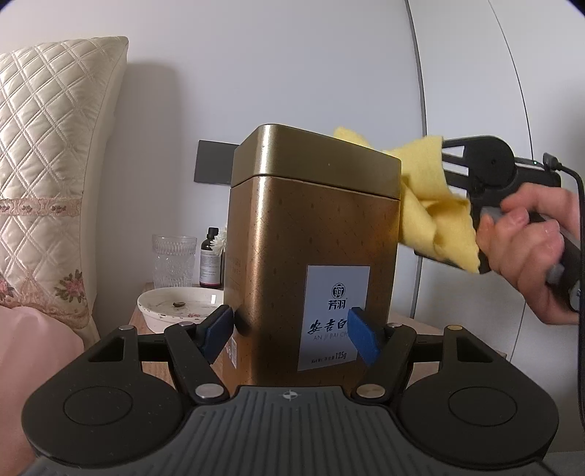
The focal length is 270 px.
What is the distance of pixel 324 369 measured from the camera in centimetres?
13.9

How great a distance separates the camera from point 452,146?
185mm

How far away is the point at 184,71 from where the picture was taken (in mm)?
472

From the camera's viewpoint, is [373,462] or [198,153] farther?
[198,153]

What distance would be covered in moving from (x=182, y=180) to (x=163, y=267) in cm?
19.0

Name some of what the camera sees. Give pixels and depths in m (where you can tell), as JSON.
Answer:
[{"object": "tall gold tea tin", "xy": [311, 234], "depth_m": 0.131}, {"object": "ribbed glass", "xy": [174, 262]}, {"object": "folded yellow cloth", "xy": [431, 205]}, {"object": "quilted headboard", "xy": [55, 172]}, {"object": "dark bottle", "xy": [211, 264], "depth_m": 0.497}, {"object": "white dish", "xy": [179, 306]}]

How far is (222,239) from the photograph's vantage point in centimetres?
49.1

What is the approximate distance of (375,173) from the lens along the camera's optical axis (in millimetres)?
145

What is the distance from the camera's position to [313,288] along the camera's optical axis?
13.4 centimetres

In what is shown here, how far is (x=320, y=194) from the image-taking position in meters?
0.13

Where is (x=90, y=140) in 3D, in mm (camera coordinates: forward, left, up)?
(335, 336, 175)

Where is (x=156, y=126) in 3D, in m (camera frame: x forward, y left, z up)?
(0.466, 0.278, 0.244)

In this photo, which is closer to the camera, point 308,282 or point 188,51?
point 308,282

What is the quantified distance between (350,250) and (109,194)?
501 millimetres

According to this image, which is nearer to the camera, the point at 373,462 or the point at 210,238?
the point at 373,462

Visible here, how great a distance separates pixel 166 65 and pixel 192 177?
274 millimetres

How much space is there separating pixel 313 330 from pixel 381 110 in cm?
75.8

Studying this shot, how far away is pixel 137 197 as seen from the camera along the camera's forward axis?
1.526 ft
